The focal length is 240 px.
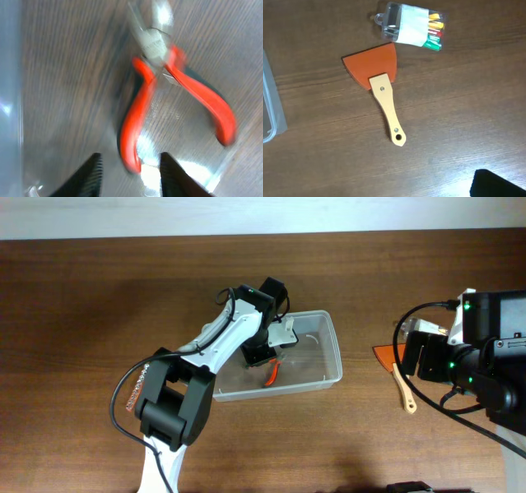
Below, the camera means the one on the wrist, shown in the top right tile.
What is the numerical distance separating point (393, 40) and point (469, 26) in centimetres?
15.2

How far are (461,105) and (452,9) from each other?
18.6 cm

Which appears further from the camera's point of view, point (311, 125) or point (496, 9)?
point (496, 9)

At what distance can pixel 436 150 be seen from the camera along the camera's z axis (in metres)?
0.438

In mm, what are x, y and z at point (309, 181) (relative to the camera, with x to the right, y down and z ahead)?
(-149, 146, 394)

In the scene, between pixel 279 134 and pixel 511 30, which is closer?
pixel 279 134

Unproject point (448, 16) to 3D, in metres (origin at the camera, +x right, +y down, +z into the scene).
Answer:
(0.101, -0.157, 0.471)

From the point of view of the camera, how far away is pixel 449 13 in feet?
1.551

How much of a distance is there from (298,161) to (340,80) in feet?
0.539

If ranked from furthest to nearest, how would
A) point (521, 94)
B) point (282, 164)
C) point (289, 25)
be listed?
point (521, 94) > point (289, 25) > point (282, 164)

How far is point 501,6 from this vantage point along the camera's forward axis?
0.492 metres

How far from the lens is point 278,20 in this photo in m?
0.414

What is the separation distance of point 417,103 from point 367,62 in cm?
11.8

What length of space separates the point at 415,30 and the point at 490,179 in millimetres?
363

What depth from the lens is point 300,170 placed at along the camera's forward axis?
393 mm

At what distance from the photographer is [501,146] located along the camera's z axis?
458 millimetres

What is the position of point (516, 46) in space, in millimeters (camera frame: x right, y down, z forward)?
(228, -99, 487)

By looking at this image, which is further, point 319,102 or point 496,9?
point 496,9

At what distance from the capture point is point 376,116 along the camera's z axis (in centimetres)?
42.6

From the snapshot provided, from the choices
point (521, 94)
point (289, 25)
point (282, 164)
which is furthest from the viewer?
point (521, 94)

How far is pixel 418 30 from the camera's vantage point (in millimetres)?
422

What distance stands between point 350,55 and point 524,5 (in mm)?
354

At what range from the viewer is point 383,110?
1.394ft
